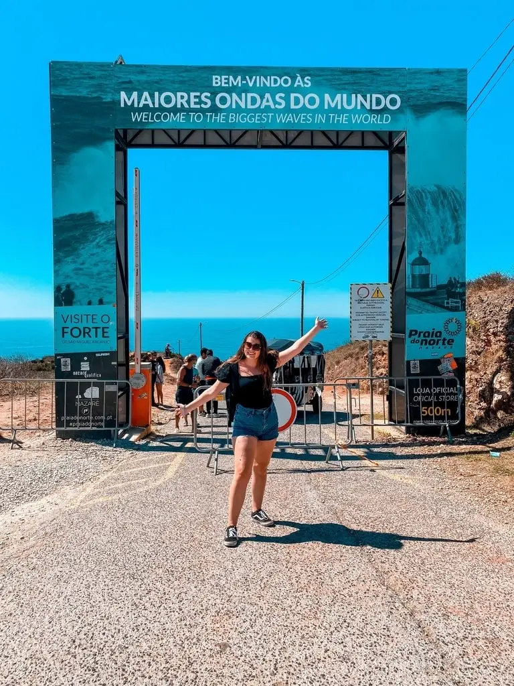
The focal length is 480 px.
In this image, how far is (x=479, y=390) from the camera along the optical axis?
11.2 meters

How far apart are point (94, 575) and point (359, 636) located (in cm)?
210

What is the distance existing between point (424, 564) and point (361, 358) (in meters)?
22.5

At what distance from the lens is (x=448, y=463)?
7.44m

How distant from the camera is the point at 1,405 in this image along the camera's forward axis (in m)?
14.8

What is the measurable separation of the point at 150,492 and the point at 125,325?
5035mm

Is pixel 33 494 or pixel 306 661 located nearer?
pixel 306 661

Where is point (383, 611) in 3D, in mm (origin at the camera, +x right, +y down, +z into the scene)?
(851, 1798, 3229)

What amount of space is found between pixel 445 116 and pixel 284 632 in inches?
380

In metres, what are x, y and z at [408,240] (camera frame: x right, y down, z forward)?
(3.00, -2.02, 9.52)

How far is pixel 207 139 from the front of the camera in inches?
426

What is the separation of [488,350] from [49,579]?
10.9m

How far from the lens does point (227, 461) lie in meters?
7.67

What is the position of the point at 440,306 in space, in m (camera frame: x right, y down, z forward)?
(3.59, -0.72, 9.45)

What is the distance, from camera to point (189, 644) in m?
2.91

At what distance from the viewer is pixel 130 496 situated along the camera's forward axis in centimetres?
585

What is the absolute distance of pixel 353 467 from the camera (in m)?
7.23

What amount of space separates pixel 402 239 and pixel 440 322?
2047mm

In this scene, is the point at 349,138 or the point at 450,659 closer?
the point at 450,659

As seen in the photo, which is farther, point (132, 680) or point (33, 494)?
point (33, 494)

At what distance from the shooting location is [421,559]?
4.02m

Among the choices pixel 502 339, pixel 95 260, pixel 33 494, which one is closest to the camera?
pixel 33 494

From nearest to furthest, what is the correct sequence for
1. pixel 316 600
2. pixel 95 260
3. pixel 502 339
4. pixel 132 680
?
pixel 132 680 < pixel 316 600 < pixel 95 260 < pixel 502 339
